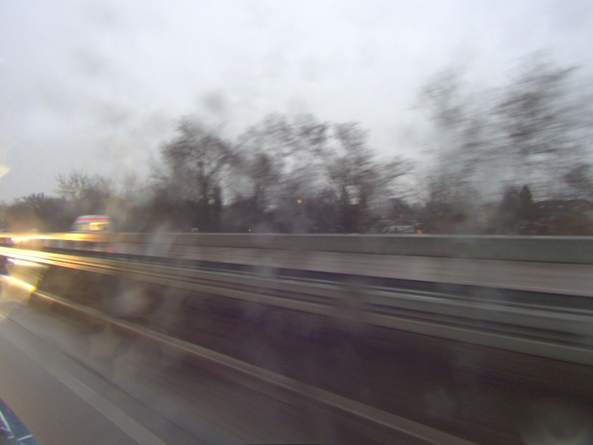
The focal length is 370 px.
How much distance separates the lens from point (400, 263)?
11.4 ft

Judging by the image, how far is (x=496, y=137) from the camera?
18.2 m

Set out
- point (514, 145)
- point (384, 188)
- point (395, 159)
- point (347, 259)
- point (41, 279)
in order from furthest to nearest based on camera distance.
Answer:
point (395, 159), point (384, 188), point (514, 145), point (41, 279), point (347, 259)

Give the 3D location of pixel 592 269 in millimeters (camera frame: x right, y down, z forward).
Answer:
(2053, 315, 2615)

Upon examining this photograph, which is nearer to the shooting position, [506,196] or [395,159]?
[506,196]

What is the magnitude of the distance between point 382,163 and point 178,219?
70.3 feet

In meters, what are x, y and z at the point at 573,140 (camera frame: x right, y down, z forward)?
(11.44, -3.30, 15.55)

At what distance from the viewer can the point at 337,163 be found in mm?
29083

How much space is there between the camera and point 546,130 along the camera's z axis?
17.5 m

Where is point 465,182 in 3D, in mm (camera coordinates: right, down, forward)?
(10396, -2383, 23051)

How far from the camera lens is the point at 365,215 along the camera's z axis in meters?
27.2

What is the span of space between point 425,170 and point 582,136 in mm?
7152

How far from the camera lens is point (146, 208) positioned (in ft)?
143

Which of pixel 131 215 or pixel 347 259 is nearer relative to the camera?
pixel 347 259

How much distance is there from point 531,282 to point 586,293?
1.68 feet

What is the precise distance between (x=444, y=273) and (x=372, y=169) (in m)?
22.7

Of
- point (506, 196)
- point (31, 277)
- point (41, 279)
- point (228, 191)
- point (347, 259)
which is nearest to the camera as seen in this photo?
point (347, 259)

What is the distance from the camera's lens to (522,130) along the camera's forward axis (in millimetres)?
18042

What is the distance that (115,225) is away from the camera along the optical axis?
93.1 ft

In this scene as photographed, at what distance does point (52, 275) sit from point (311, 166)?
20.0 meters

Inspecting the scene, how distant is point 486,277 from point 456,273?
0.25 metres

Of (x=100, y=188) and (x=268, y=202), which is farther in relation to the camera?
(x=100, y=188)

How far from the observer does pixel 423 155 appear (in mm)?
20425
